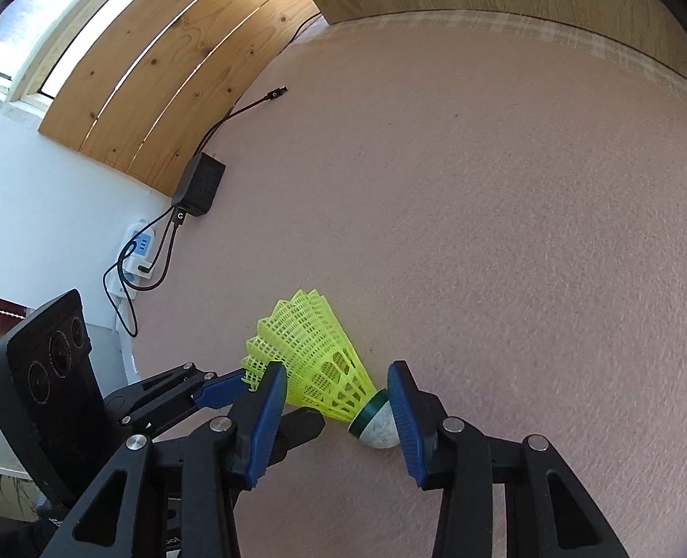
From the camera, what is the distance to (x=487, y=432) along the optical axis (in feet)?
0.345

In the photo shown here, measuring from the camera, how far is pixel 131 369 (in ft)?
1.132

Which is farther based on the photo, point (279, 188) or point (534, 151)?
point (279, 188)

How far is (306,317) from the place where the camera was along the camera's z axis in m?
0.131

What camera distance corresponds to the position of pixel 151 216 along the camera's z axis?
15.16 inches

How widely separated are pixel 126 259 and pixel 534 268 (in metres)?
0.459

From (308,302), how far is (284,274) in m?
0.073

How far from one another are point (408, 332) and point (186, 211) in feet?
0.955

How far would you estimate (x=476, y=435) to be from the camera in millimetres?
69

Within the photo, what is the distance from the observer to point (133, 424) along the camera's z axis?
0.112 meters

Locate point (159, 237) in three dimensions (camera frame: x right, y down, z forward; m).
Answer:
(-0.268, -0.063, 0.363)

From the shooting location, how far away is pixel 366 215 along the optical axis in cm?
17.7

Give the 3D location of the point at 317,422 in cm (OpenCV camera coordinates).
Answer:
(-1.2, 6.8, 12.7)

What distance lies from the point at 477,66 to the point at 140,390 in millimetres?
328

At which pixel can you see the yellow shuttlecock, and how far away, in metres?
[318,368], 0.123 metres

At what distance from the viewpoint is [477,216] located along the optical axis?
0.137m

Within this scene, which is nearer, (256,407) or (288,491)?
(256,407)

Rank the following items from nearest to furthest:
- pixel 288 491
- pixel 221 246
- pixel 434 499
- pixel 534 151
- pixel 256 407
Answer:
pixel 256 407 → pixel 434 499 → pixel 534 151 → pixel 288 491 → pixel 221 246
